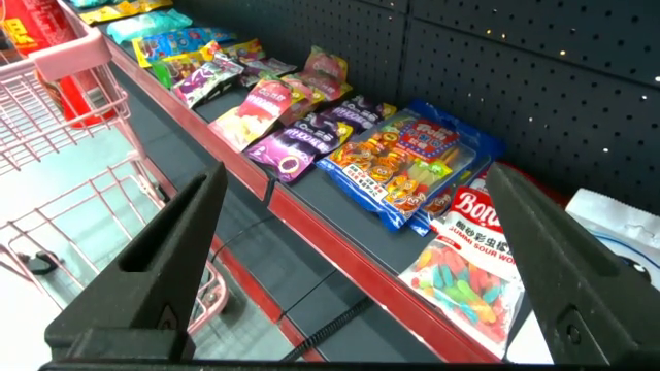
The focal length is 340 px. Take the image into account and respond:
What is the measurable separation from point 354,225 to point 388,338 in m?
0.410

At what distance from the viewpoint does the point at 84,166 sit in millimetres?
1372

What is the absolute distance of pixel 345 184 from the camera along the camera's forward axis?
468 mm

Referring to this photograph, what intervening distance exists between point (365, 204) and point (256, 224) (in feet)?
1.931

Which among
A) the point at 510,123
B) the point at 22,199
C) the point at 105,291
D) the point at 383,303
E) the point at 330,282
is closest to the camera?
the point at 105,291

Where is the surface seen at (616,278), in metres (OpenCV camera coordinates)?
(0.064, 0.021, 0.077)

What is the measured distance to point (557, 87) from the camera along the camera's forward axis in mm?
434

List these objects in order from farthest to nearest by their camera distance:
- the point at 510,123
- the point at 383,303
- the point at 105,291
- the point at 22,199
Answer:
the point at 22,199 > the point at 510,123 > the point at 383,303 > the point at 105,291

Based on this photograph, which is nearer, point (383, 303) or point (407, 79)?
point (383, 303)

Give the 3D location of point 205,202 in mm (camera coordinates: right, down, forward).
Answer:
(-40, 5, 108)

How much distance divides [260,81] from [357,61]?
0.194m

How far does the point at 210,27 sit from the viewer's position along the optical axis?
3.120 feet

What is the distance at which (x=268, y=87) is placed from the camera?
0.643 m

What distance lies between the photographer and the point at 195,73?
0.709 m

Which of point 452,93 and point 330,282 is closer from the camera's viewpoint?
point 452,93

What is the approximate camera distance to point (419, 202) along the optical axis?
434mm

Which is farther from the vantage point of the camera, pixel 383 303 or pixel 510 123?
pixel 510 123

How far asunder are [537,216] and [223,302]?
83.2 cm

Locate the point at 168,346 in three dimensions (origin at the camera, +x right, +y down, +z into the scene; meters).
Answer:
(-0.030, 0.029, 0.062)

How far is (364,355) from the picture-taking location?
28.39 inches

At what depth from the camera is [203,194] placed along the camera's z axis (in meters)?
0.107

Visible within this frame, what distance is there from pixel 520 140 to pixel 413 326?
0.318 m
